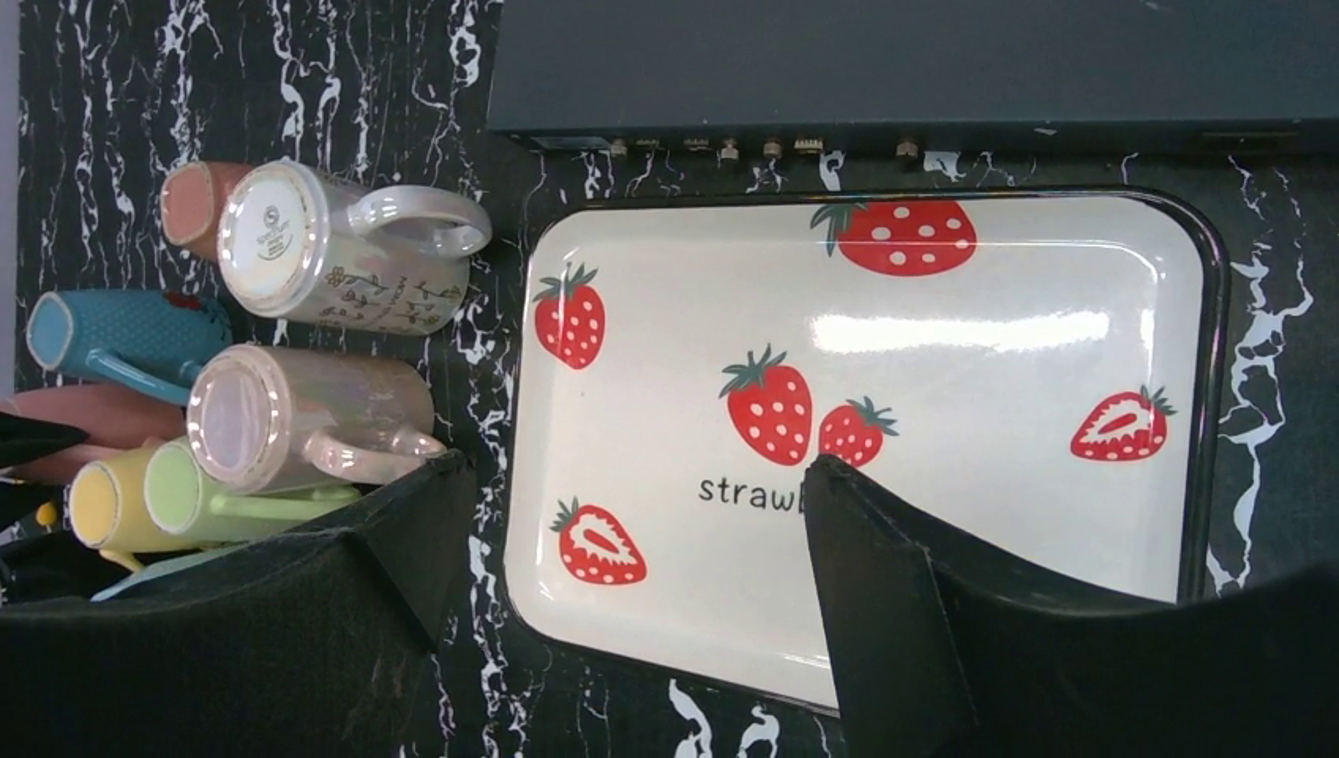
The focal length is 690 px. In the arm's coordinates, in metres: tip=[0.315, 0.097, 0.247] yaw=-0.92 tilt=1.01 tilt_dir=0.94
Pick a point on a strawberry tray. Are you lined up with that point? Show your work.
Strawberry tray: pixel (963, 340)
Where the gripper would land if lowered vertically: (836, 447)
Gap right in the picture ≈ 0.064 m
Gap up in the picture ≈ 0.052 m
Picture right, in the arm's axes = (cos(yaw), sin(yaw)) = (cos(-0.92), sin(-0.92)) = (0.606, -0.796)
Picture up, in the arm's axes = (-sin(yaw), cos(yaw)) = (0.796, 0.606)
Move = gap right × picture right + gap up × picture up = 0.064 × (0.606, -0.796) + 0.052 × (0.796, 0.606) = (0.080, -0.019) m
Target = tip + move = (0.315, 0.097) + (0.080, -0.019) = (0.395, 0.078) m
Length of the move = √(0.080² + (-0.019)²) = 0.082 m
Lined up (within 0.02 m)? 0.082 ≥ 0.02, so no
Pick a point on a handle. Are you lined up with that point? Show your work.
Handle: pixel (392, 204)
Where the gripper would land if lowered vertically: (836, 447)
Gap right in the picture ≈ -0.210 m
Gap up in the picture ≈ 0.131 m
Picture right, in the arm's axes = (cos(yaw), sin(yaw)) = (cos(-0.92), sin(-0.92)) = (0.606, -0.796)
Picture up, in the arm's axes = (-sin(yaw), cos(yaw)) = (0.796, 0.606)
Move = gap right × picture right + gap up × picture up = -0.210 × (0.606, -0.796) + 0.131 × (0.796, 0.606) = (-0.023, 0.247) m
Target = tip + move = (0.315, 0.097) + (-0.023, 0.247) = (0.292, 0.344) m
Length of the move = √((-0.023)² + 0.247²) = 0.248 m
Lined up (within 0.02 m)? 0.248 ≥ 0.02, so no
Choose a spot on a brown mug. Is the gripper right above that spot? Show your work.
Brown mug: pixel (198, 185)
Where the gripper would land if lowered vertically: (836, 447)
Gap right in the picture ≈ -0.359 m
Gap up in the picture ≈ 0.163 m
Picture right, in the arm's axes = (cos(yaw), sin(yaw)) = (cos(-0.92), sin(-0.92)) = (0.606, -0.796)
Picture up, in the arm's axes = (-sin(yaw), cos(yaw)) = (0.796, 0.606)
Move = gap right × picture right + gap up × picture up = -0.359 × (0.606, -0.796) + 0.163 × (0.796, 0.606) = (-0.088, 0.385) m
Target = tip + move = (0.315, 0.097) + (-0.088, 0.385) = (0.227, 0.482) m
Length of the move = √((-0.088)² + 0.385²) = 0.395 m
Lined up (within 0.02 m)? 0.395 ≥ 0.02, so no
